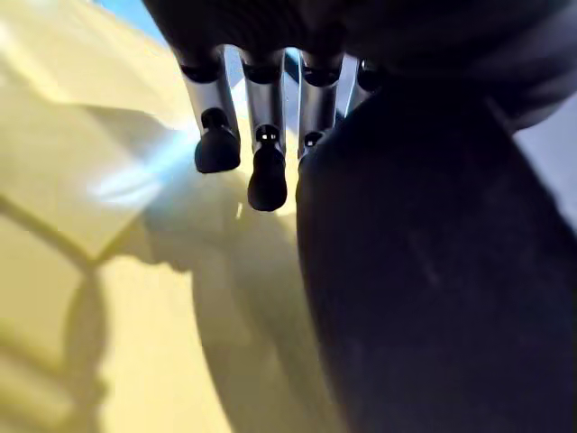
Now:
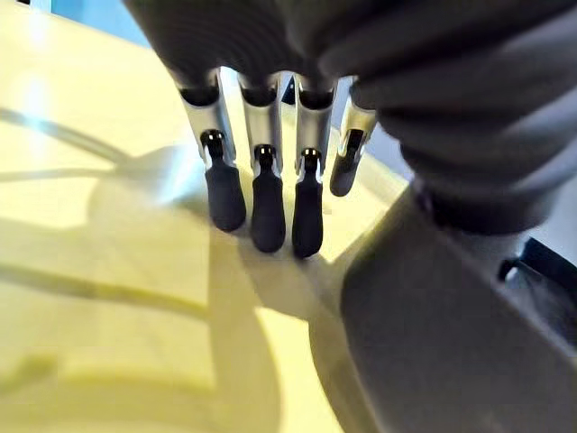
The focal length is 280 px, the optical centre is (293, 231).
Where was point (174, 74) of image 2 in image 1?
on the gripper
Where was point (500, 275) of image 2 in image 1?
on the gripper
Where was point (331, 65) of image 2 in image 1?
on the gripper
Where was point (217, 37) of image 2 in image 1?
on the gripper
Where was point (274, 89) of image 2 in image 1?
on the gripper
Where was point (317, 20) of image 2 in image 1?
on the gripper
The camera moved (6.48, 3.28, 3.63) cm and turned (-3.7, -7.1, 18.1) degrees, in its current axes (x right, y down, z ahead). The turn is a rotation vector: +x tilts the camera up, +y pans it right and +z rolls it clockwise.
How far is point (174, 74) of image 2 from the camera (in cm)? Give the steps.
In image 1: it moves with the camera, so can't triangulate
Depth by eye ≈ 6.5 cm
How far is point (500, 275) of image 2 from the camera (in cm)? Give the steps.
In image 1: it moves with the camera, so can't triangulate
Depth by eye ≈ 6.5 cm
